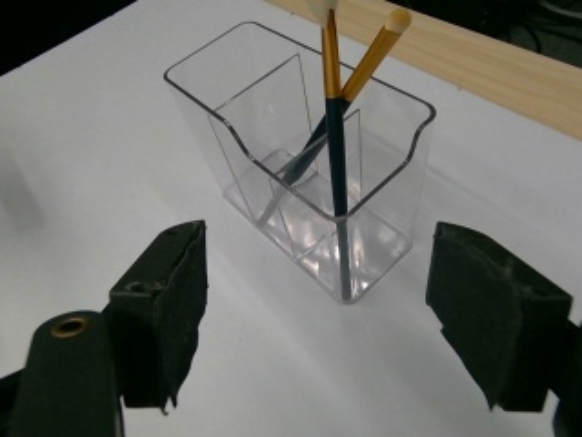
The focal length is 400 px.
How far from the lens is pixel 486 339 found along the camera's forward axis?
0.08m

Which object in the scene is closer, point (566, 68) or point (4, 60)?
point (566, 68)

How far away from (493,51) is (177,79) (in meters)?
0.30

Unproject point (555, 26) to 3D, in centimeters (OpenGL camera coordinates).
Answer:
(93.3, 67.8, -141.2)

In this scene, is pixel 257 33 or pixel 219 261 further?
pixel 219 261

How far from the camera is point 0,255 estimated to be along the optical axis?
0.29 meters

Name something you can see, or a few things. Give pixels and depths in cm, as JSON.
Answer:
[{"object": "pencils", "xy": [333, 117], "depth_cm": 18.2}, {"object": "holder", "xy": [386, 152], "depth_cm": 20.0}]

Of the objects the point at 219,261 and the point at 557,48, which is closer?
the point at 219,261

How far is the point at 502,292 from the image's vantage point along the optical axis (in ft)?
0.24

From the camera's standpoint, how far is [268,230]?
247 millimetres

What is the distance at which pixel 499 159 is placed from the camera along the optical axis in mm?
264

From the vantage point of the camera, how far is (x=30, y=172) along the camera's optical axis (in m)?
0.34

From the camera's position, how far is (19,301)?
264mm

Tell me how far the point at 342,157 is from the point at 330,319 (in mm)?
89

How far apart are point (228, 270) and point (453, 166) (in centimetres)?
16.4

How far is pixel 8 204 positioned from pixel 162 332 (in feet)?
1.09

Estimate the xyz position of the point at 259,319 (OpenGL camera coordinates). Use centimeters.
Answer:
(-1.8, -5.8, -22.6)

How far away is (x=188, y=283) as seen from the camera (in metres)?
0.08
